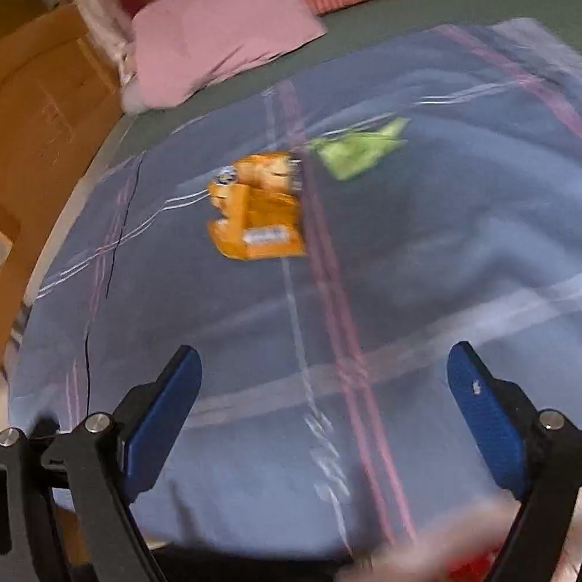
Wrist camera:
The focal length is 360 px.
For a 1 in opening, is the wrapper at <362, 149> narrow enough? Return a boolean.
False

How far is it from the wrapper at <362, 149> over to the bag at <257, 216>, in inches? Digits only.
5

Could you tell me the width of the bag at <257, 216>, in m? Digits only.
0.08

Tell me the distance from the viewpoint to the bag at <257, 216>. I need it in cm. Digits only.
34

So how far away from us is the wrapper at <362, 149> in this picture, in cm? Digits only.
37

